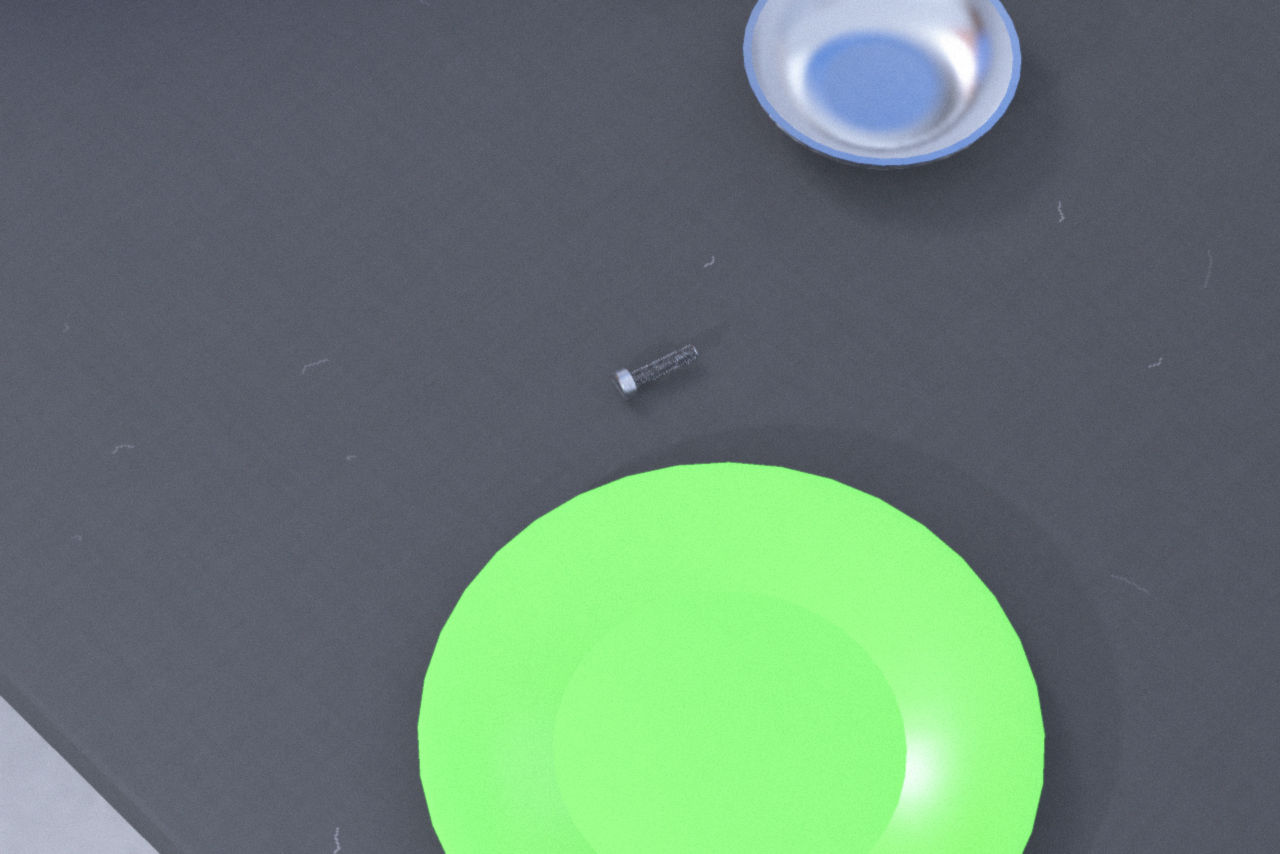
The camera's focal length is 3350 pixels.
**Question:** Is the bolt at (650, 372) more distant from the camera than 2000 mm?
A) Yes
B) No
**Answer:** B

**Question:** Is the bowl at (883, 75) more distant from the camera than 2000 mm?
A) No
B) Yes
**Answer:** A

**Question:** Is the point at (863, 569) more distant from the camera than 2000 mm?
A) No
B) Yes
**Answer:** A

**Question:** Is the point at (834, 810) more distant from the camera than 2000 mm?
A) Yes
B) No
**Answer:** B

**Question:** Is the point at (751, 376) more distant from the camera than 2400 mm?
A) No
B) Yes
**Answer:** A

